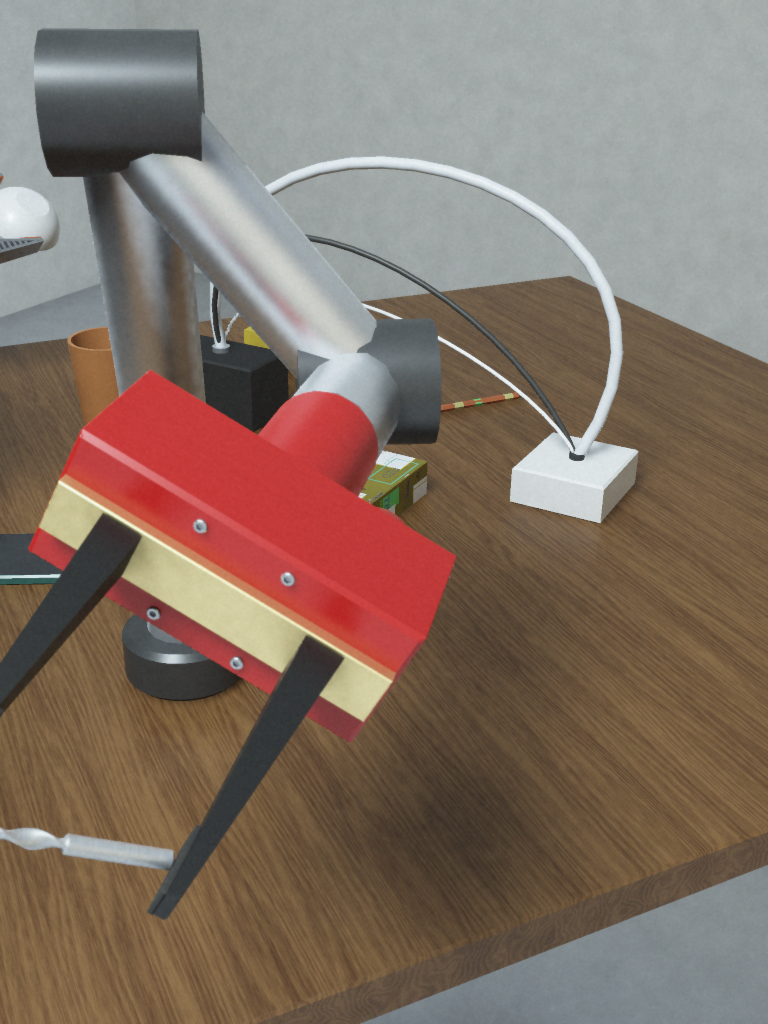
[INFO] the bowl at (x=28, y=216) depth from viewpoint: 121 cm.
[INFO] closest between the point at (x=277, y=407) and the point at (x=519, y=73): The point at (x=277, y=407).
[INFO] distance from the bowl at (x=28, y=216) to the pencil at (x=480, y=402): 50 cm.
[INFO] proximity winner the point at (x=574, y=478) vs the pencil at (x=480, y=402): The point at (x=574, y=478).
